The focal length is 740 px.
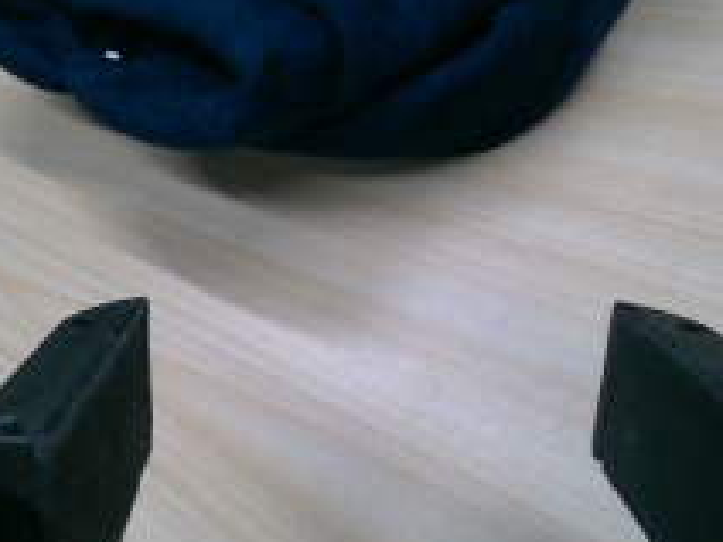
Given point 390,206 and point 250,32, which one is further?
point 390,206

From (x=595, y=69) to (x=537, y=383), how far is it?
0.094m

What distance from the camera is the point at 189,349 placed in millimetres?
172

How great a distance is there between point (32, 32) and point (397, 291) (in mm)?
142

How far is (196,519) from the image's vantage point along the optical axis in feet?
0.473

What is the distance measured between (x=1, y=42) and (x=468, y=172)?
145 millimetres

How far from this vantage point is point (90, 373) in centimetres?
7.5

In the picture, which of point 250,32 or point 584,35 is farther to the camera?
point 584,35

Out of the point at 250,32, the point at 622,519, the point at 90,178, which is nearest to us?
the point at 622,519

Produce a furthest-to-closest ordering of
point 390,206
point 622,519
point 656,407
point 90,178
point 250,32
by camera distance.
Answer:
point 90,178 > point 390,206 > point 250,32 > point 622,519 > point 656,407

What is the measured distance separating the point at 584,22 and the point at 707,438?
0.447 ft

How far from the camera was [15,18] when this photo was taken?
22.6 cm

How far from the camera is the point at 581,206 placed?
17.1 centimetres

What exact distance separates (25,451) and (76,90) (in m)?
0.156

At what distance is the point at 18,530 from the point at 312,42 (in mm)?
120

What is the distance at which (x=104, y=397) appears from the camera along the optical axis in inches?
3.00

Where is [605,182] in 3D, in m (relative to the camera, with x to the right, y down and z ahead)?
(0.055, -0.020, 0.174)

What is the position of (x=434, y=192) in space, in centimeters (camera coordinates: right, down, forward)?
(1.8, -1.9, 18.5)

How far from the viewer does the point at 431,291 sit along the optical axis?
16.6 centimetres

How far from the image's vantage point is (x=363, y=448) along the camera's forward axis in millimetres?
146

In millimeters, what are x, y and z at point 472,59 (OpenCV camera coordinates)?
(24, -47, 167)

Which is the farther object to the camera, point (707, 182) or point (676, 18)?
point (676, 18)

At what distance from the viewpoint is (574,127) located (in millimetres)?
187
